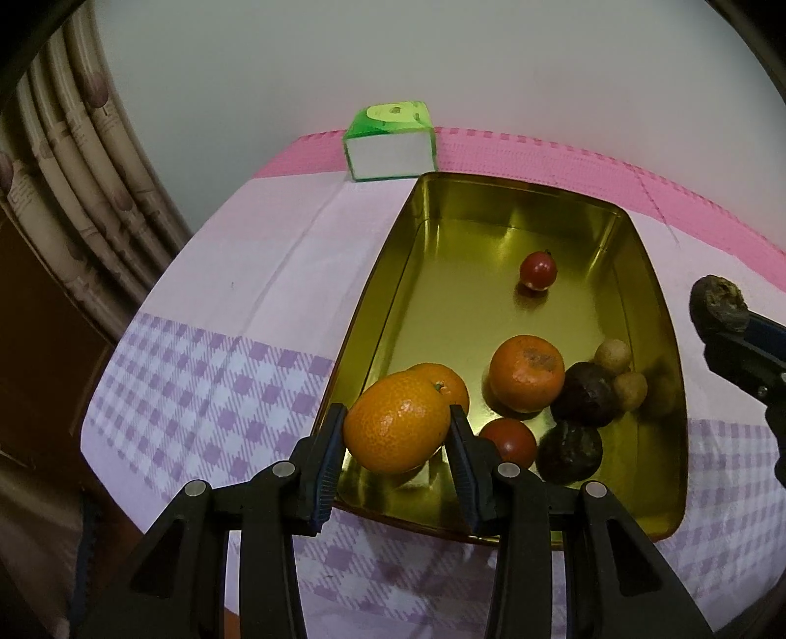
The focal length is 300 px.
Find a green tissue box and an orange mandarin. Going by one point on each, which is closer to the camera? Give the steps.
Green tissue box: at (391, 140), depth ≈ 27.1 cm
Orange mandarin: at (396, 428), depth ≈ 9.5 cm
Comparison: 9.5 < 27.1
Closer: orange mandarin
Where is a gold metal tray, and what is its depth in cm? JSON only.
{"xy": [393, 275], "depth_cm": 19.6}
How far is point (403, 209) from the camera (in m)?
0.189
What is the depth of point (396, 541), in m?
0.128
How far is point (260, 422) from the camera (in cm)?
17.1
